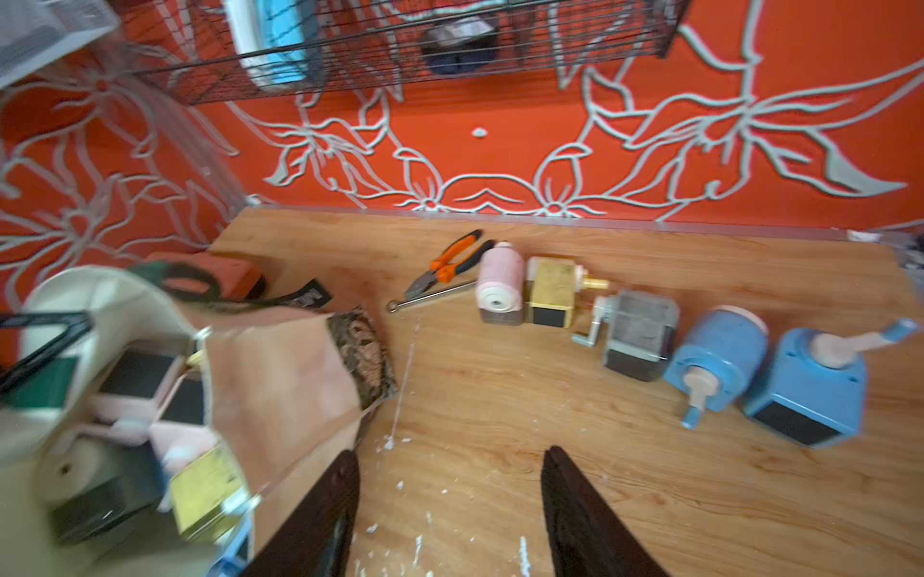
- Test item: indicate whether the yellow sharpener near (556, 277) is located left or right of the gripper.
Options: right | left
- right
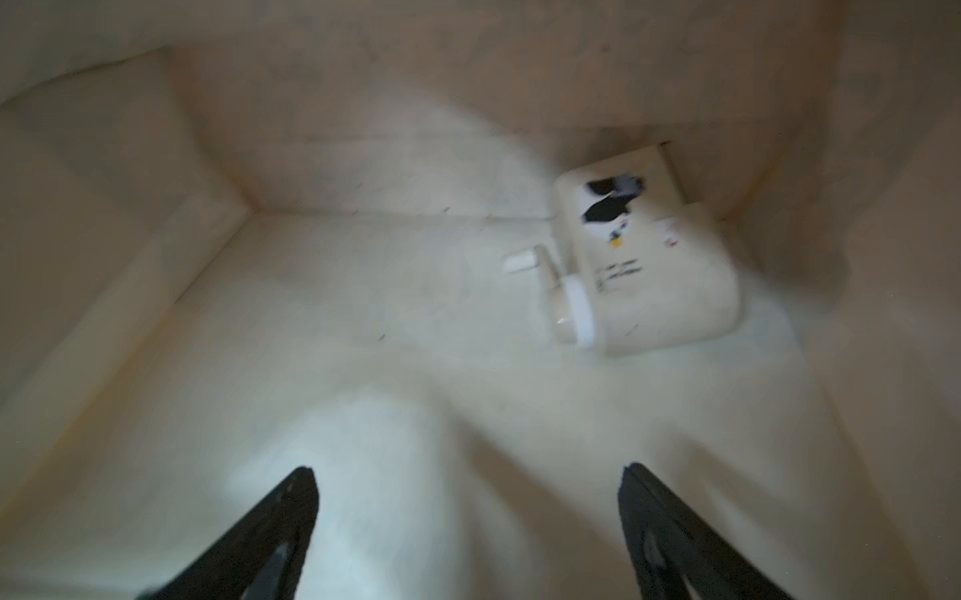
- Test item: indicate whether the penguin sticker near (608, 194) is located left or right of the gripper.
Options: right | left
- right
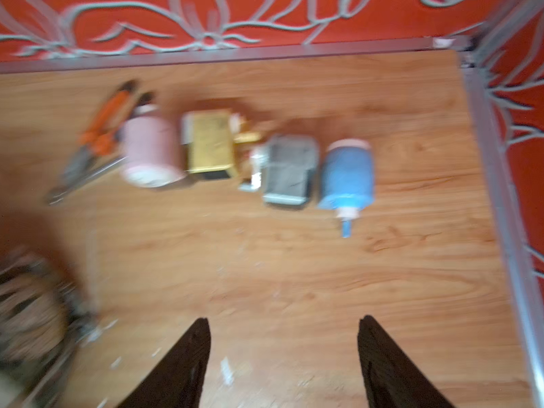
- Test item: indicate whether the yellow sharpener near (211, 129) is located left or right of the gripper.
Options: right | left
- left
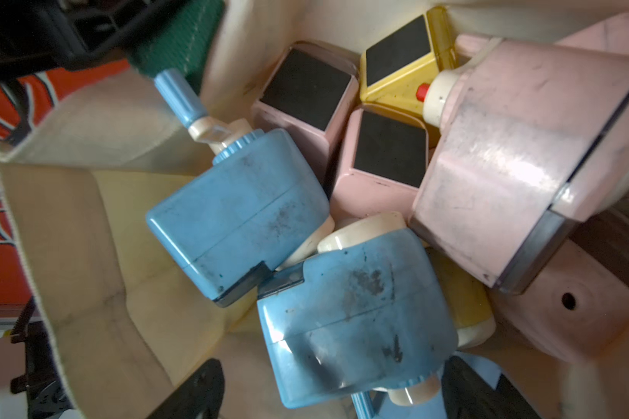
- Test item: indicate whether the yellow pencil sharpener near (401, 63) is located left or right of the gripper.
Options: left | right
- right
